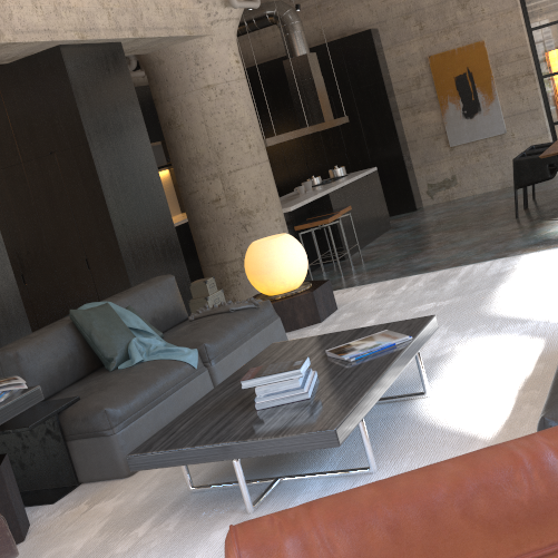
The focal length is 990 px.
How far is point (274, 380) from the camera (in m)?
4.06
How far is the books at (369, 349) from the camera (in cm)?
450.1
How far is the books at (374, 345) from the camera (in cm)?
450.2
